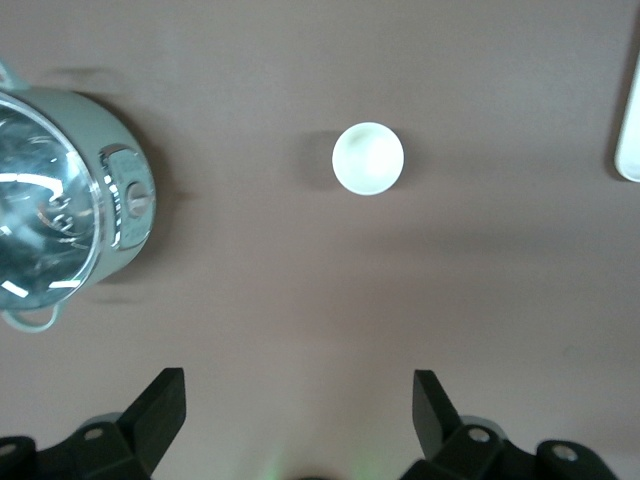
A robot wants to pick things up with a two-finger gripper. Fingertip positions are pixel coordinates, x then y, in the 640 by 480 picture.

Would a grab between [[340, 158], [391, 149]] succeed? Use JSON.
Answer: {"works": false, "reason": "too_narrow"}

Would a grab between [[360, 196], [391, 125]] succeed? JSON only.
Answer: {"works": true}

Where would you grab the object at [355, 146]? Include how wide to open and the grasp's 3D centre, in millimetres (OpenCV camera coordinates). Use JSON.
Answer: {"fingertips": [[336, 181], [398, 133]], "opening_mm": 90, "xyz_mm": [51, -101, 454]}

